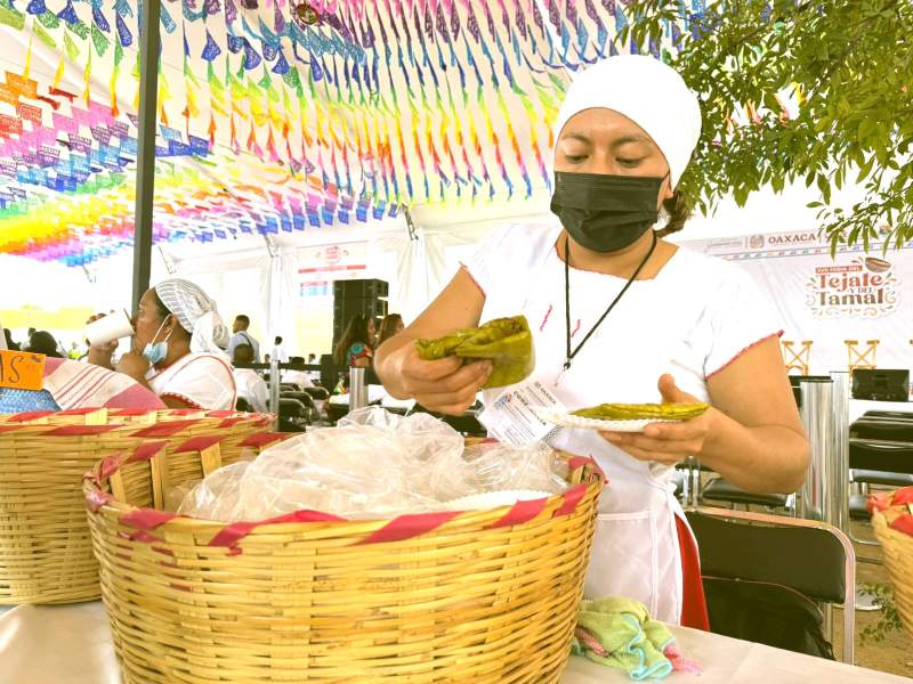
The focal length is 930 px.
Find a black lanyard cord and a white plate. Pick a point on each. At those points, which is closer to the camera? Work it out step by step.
Black lanyard cord: pixel (609, 306), depth: about 141.7 cm
White plate: pixel (592, 422), depth: about 92.1 cm
Compare the depths: 92.1 < 141.7
Answer: white plate
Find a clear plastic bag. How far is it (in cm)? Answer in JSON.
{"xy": [368, 472], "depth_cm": 93.9}
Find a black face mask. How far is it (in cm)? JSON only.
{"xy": [605, 208], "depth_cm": 137.0}
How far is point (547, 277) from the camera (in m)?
1.483
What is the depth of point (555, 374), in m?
1.409
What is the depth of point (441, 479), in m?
0.969
